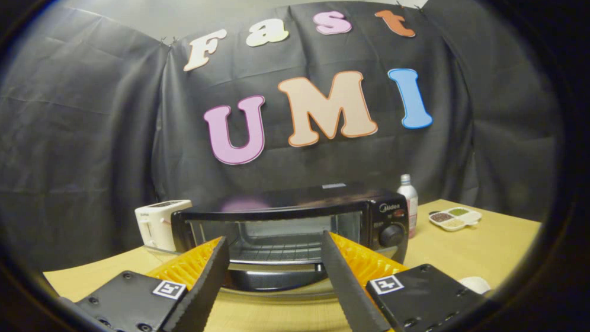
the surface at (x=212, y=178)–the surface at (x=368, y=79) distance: 81.1 centimeters
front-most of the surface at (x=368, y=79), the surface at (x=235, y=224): the surface at (x=235, y=224)
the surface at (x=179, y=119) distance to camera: 79.4 centimeters
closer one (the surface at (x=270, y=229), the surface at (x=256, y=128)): the surface at (x=270, y=229)
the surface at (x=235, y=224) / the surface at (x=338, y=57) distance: 81.0 centimeters
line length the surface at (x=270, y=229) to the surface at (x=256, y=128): 46.3 centimeters
